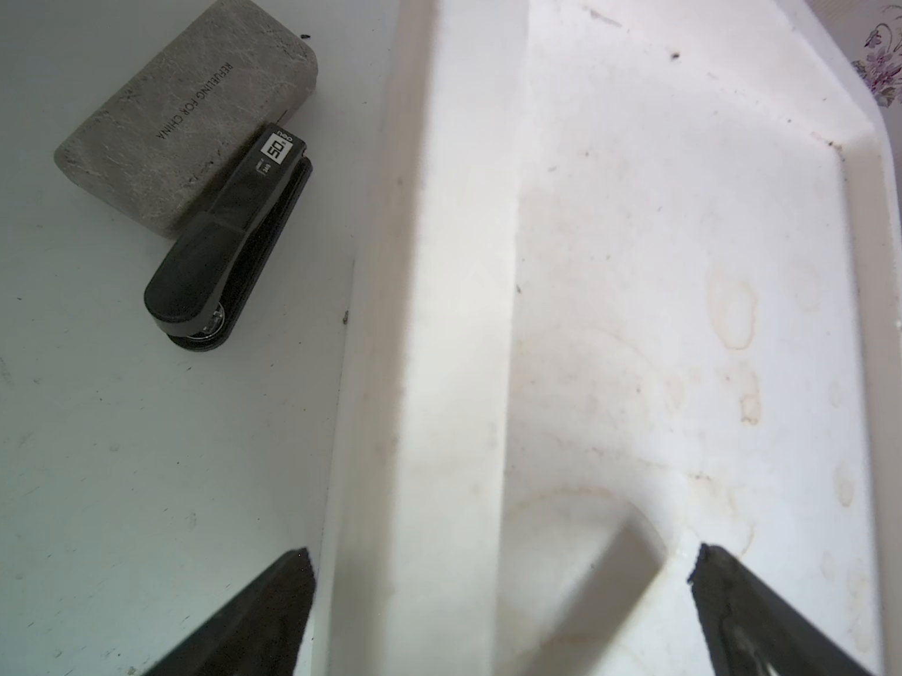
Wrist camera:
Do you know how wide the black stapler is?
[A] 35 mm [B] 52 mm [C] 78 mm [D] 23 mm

B

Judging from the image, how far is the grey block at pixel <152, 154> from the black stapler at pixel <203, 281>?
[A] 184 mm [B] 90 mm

B

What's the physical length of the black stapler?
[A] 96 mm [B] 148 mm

B

